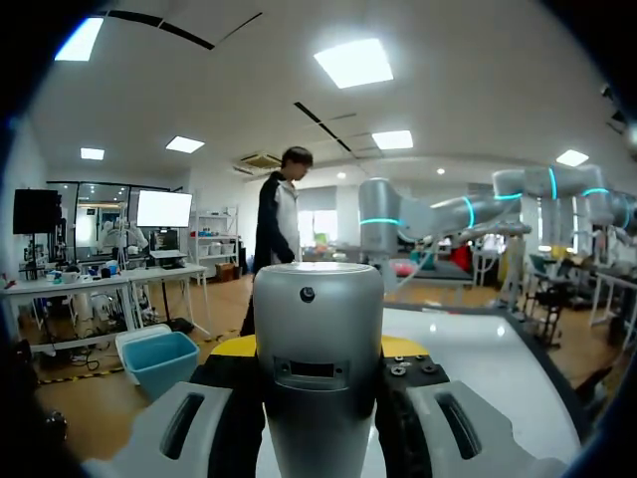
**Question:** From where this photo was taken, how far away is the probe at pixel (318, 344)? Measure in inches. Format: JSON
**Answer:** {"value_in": 2.6}

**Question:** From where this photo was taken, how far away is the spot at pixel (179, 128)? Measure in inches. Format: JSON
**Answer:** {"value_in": 88.4}

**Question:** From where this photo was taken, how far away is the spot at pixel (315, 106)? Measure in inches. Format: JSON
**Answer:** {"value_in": 85.7}

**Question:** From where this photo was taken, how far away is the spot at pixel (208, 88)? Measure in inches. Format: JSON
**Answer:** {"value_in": 61.0}

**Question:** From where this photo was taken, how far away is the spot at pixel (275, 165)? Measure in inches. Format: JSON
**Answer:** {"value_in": 171.0}

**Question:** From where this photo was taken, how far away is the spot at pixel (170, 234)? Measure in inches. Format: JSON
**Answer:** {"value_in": 70.0}

